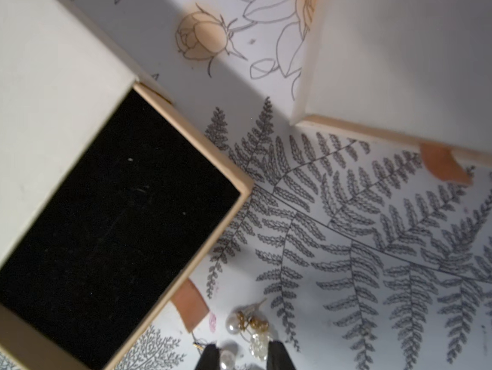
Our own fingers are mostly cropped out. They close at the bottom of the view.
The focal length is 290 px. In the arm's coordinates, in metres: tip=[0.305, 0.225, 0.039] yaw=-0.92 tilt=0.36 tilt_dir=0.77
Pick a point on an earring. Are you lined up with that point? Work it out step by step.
Earring: at (241, 322)
Spot straight below the gripper: (245, 317)
Error right in the image ≈ -0.003 m
Error up in the image ≈ -0.002 m
Image right, in the arm's axes = (cos(yaw), sin(yaw)) = (cos(-0.92), sin(-0.92)) = (0.606, -0.796)
Image up, in the arm's axes = (-sin(yaw), cos(yaw)) = (0.796, 0.606)
Move = error right · image right + error up · image up = -0.003 · (0.606, -0.796) + (-0.002) · (0.796, 0.606) = (-0.003, 0.001) m
Target = tip + move = (0.305, 0.225) + (-0.003, 0.001) = (0.302, 0.226) m
Distance to move = √((-0.003)² + 0.001²) = 0.003 m
Lined up (within 0.02 m)? 0.003 < 0.02, so yes
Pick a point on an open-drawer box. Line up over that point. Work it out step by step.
Open-drawer box: at (23, 182)
Spot straight below the gripper: (245, 317)
Error right in the image ≈ -0.063 m
Error up in the image ≈ 0.054 m
Image right, in the arm's axes = (cos(yaw), sin(yaw)) = (cos(-0.92), sin(-0.92)) = (0.606, -0.796)
Image up, in the arm's axes = (-sin(yaw), cos(yaw)) = (0.796, 0.606)
Move = error right · image right + error up · image up = -0.063 · (0.606, -0.796) + 0.054 · (0.796, 0.606) = (0.005, 0.083) m
Target = tip + move = (0.305, 0.225) + (0.005, 0.083) = (0.310, 0.308) m
Distance to move = √(0.005² + 0.083²) = 0.083 m
Lined up before the move (within 0.02 m)? 0.083 ≥ 0.02, so no
